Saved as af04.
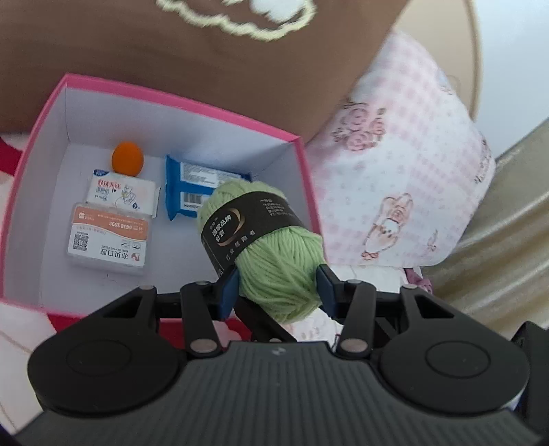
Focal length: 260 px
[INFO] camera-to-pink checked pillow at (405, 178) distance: 39.2 cm
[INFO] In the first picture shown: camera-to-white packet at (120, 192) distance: 23.7 cm
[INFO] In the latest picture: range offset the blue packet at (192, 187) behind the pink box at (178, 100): 6.7 cm
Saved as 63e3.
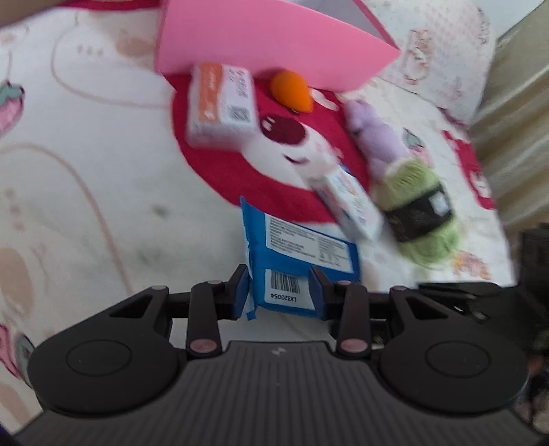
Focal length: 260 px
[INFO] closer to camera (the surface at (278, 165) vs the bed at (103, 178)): the bed at (103, 178)
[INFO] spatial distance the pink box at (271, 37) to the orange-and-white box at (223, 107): 9.1 cm
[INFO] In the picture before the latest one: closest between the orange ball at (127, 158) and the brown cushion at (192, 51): the brown cushion
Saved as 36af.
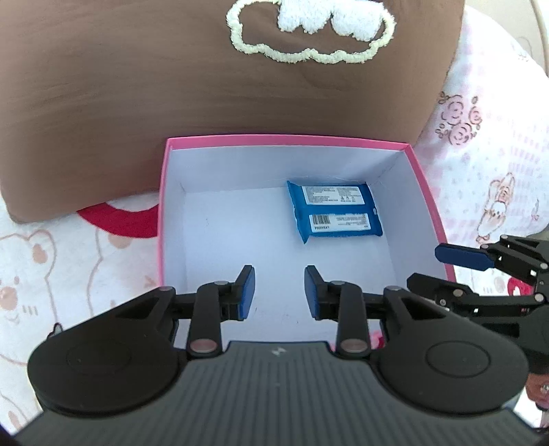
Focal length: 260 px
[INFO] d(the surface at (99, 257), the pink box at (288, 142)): 27.7 cm
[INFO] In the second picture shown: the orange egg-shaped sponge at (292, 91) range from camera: 25.7 cm
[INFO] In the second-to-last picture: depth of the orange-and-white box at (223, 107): 19.9 cm
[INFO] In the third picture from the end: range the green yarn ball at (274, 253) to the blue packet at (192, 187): 19.8 cm
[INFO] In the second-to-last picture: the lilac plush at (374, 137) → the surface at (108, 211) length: 29.4 cm
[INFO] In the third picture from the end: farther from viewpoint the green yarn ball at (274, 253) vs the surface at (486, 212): the surface at (486, 212)
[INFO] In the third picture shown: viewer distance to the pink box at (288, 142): 27.0 cm
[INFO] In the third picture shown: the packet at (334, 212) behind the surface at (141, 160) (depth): 6.2 cm
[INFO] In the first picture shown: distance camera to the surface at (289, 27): 20.5 cm
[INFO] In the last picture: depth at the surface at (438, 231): 24.7 cm
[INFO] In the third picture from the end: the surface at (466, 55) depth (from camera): 32.5 cm
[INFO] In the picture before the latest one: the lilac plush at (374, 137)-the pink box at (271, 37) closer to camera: the pink box
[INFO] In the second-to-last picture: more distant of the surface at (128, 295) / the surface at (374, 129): the surface at (374, 129)
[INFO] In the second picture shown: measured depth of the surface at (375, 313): 8.9 cm
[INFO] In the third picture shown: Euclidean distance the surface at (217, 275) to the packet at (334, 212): 16.9 cm
